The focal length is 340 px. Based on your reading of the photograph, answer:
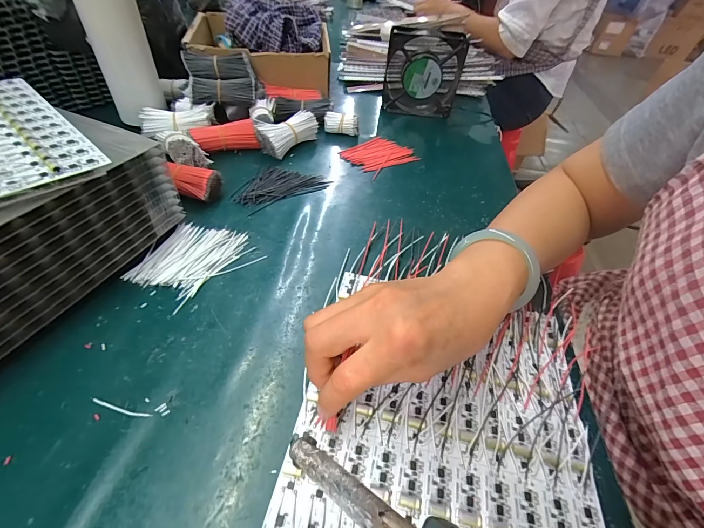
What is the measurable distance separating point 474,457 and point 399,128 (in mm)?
522

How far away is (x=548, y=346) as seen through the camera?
0.284m

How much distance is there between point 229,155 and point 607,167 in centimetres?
42.9

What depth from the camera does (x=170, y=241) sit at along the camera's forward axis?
33.3 cm

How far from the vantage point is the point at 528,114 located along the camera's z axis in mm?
1174

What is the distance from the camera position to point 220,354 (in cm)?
26.0

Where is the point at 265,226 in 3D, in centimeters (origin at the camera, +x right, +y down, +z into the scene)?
(-9.4, -4.1, 36.7)

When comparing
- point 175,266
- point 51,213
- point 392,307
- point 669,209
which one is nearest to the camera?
point 392,307

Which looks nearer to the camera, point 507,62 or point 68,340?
point 68,340

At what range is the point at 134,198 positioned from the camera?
293 millimetres

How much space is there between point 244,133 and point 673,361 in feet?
1.564

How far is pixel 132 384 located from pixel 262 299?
111mm

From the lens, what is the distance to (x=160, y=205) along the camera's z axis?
32.1 cm

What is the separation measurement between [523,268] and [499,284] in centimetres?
3.0

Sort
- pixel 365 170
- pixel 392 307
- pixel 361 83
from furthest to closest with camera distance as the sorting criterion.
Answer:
pixel 361 83 → pixel 365 170 → pixel 392 307

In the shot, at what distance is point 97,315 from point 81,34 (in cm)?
41.6

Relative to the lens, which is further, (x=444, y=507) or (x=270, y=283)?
(x=270, y=283)

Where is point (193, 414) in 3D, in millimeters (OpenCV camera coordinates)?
(-107, 102, 228)

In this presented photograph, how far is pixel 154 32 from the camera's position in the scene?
497 mm

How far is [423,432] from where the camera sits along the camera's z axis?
23.0 centimetres

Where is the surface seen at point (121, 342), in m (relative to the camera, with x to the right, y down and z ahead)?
(-0.176, 0.060, 0.258)

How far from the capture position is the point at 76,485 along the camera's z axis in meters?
0.194

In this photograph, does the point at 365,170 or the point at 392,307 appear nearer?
the point at 392,307
